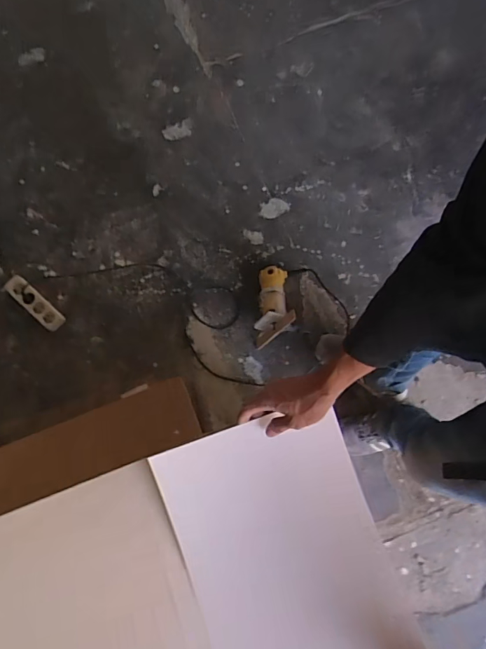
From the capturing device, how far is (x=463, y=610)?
1.16 meters

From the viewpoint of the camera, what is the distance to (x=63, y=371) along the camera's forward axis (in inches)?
50.27

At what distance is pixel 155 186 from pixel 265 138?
393mm

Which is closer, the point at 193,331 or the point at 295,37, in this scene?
the point at 193,331

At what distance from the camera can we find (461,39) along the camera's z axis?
1479mm

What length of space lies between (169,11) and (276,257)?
974 mm

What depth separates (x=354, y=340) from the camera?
56.9cm

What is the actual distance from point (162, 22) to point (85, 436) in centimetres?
139.7

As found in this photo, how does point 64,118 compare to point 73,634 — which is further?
point 64,118

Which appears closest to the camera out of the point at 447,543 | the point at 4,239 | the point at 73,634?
the point at 73,634

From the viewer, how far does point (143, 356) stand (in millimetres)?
1303

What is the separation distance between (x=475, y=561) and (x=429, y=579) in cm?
13.2

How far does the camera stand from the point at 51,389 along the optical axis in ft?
4.12

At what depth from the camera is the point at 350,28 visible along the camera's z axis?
4.976 ft

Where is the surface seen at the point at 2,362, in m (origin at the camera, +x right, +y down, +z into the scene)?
(-0.690, 0.110, 1.276)

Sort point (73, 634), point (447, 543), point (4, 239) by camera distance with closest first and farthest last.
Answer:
point (73, 634), point (447, 543), point (4, 239)

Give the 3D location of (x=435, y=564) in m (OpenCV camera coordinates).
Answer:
(0.509, 0.633, 1.173)

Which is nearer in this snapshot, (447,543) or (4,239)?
(447,543)

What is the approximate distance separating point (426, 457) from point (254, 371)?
2.000 feet

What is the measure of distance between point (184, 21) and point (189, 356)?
1.18 m

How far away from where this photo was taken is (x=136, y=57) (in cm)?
151.0

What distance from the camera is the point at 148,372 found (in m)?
1.28

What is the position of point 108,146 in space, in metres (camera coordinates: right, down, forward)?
(-0.445, -0.591, 1.475)
